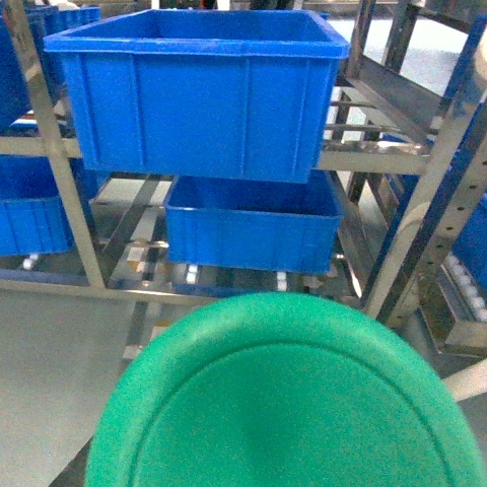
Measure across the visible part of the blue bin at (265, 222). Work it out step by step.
Actual size ~ 41.4 cm
Endpoints: (166, 222), (339, 222)
Size in pixels = 339 - 166 = 173 px
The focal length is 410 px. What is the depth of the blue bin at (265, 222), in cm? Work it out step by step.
Distance from the camera = focal length * actual size / size in pixels = 410 * 41.4 / 173 = 98.1 cm
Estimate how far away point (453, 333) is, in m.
0.846
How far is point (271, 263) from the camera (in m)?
1.048
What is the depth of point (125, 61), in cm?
48.5
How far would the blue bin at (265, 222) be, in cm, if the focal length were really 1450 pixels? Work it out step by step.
Distance from the camera = focal length * actual size / size in pixels = 1450 * 41.4 / 173 = 347.0 cm
